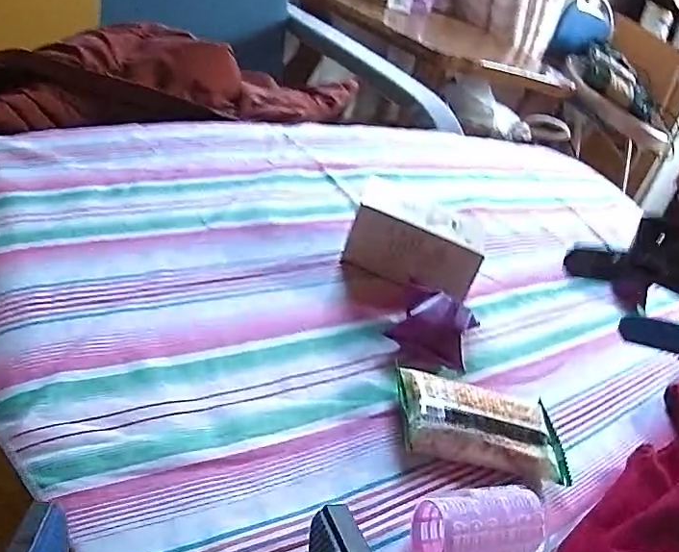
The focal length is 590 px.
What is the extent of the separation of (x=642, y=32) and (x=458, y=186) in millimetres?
1969

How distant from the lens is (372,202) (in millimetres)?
419

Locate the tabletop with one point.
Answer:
[190,302]

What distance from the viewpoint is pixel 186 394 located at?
288mm

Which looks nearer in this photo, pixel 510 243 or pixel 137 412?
pixel 137 412

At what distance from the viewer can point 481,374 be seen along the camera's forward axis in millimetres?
384

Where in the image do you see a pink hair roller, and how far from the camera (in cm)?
[479, 528], 24.1 cm

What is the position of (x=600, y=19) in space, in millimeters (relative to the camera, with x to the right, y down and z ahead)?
(1029, -966, 1929)

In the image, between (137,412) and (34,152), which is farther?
(34,152)

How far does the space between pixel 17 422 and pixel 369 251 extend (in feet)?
0.886

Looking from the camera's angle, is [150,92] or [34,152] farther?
[150,92]

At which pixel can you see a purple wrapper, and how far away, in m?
(431,336), 0.362 m

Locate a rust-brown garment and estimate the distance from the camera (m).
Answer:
[46,81], 0.548 m

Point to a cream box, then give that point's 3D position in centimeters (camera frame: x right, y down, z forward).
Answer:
(416, 249), at (5.6, -1.9, 42.3)

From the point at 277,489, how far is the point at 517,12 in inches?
63.26

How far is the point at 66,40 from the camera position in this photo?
586mm

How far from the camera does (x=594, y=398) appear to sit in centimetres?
40.7

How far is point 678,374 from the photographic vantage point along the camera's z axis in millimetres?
485

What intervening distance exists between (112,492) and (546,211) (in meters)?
0.577

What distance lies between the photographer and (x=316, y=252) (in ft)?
1.430

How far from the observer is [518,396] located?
0.379 meters

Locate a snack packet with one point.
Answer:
[479, 422]

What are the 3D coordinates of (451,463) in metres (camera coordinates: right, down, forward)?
(0.065, 0.099, 0.311)
